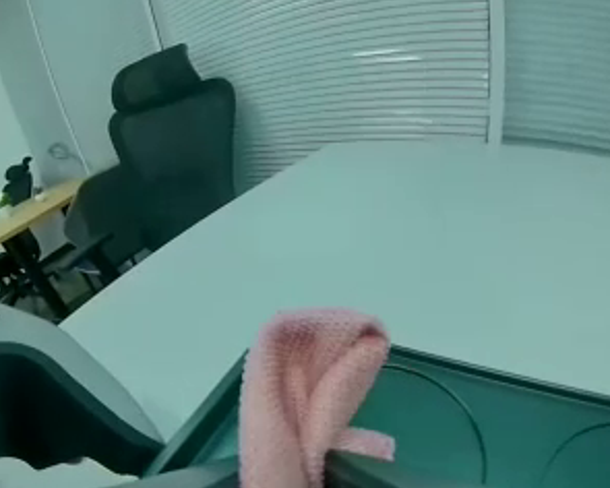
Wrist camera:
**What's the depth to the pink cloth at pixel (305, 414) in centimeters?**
9.0

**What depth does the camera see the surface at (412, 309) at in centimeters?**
24.6

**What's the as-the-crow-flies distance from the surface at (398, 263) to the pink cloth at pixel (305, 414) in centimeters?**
24.0

